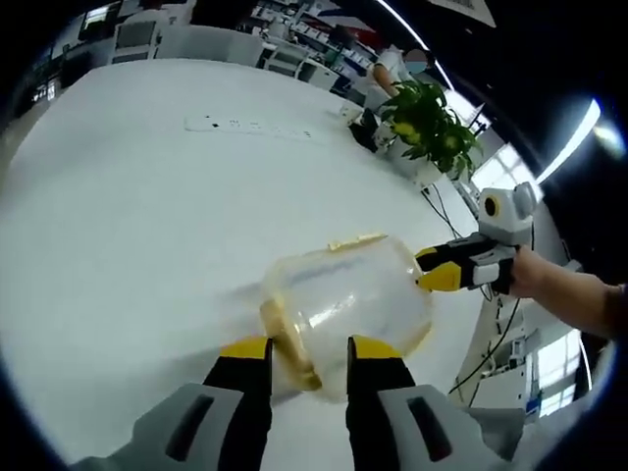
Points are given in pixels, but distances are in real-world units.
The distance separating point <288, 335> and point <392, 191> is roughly 18.8 inches.
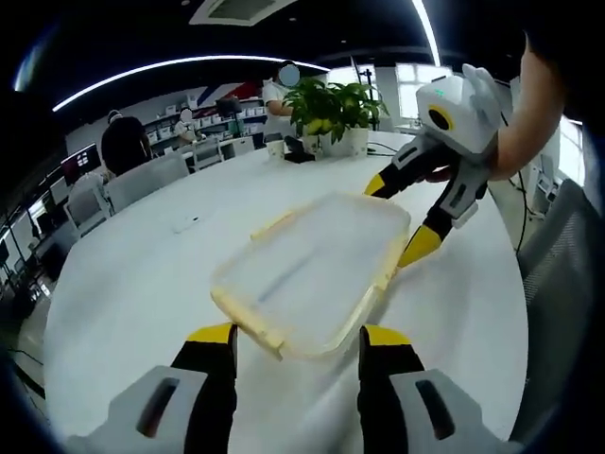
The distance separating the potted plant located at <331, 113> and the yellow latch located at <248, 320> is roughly 26.8 inches.
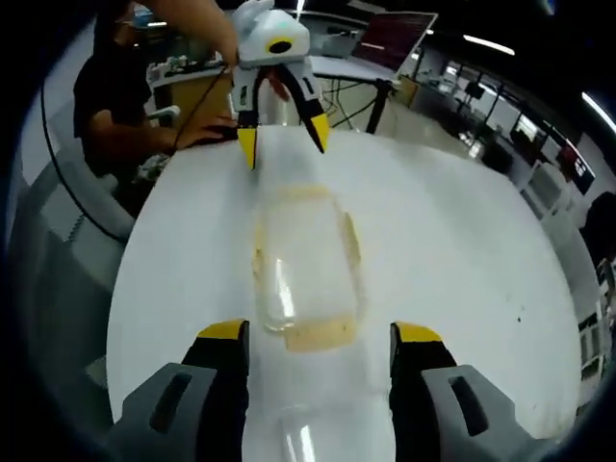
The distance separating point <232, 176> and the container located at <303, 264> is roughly 7.1 inches.
